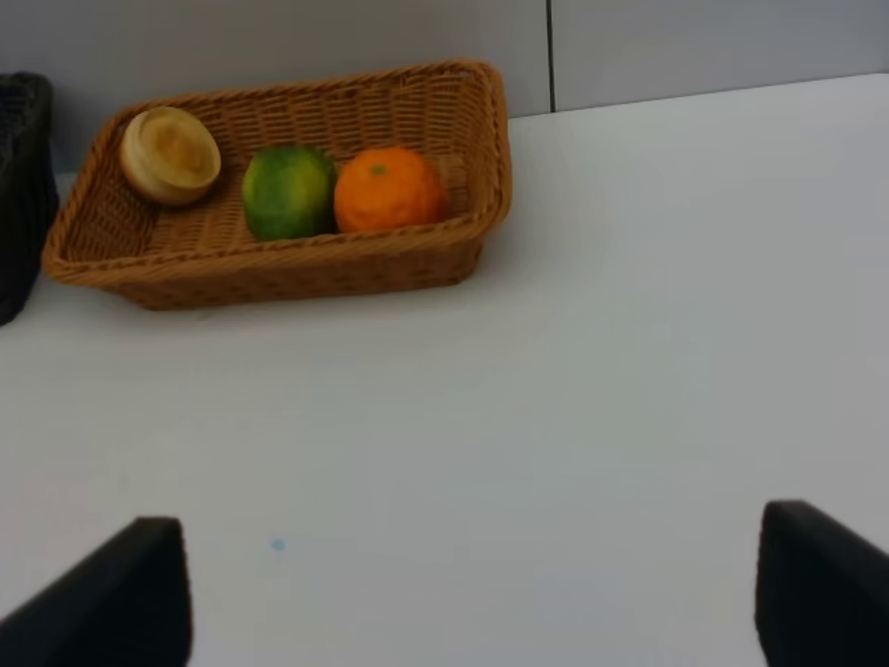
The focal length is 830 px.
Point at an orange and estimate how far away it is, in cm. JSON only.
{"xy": [391, 189], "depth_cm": 52.4}
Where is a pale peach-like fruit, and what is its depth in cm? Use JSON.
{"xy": [170, 154], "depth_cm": 60.5}
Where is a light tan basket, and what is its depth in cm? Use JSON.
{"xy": [278, 278], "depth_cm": 53.5}
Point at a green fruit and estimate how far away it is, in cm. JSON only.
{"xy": [289, 192], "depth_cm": 53.9}
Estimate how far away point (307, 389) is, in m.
0.512
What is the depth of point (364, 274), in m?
0.536
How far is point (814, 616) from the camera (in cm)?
11.0
